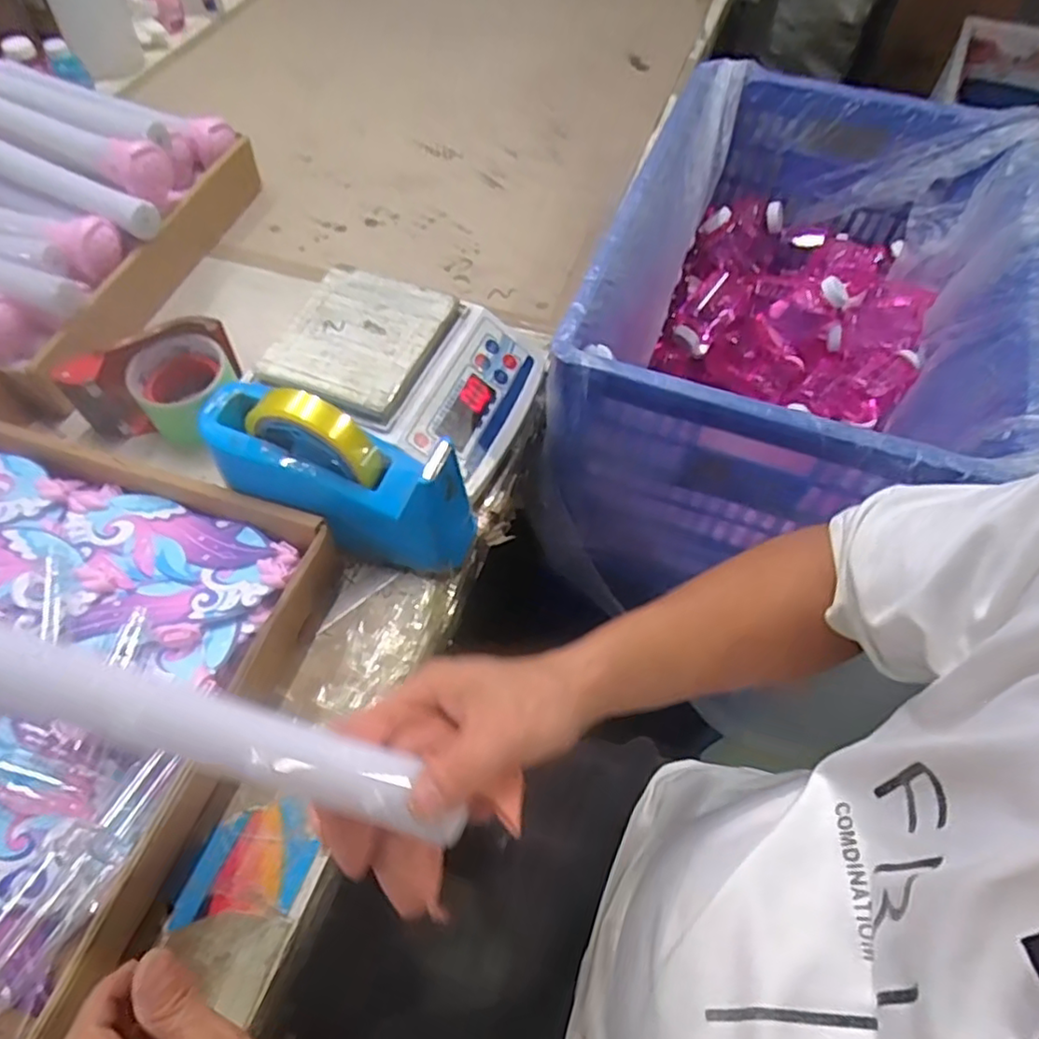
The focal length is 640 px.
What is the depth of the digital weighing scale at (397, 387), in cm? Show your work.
Endpoints: (304, 304), (523, 428)
Physical size ≈ 21.9 cm
Apparent size = sqrt((523 - 304)^2 + (428 - 304)^2) = 252 px
Distance from the camera = focal length * physical size / apparent size = 640 * 21.9 / 252 = 55.6 cm
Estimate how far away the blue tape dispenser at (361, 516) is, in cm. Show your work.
Endpoints: (197, 426), (476, 524)
Physical size ≈ 21.7 cm
Apparent size = sqrt((476 - 197)^2 + (524 - 426)^2) = 296 px
Distance from the camera = focal length * physical size / apparent size = 640 * 21.7 / 296 = 46.9 cm
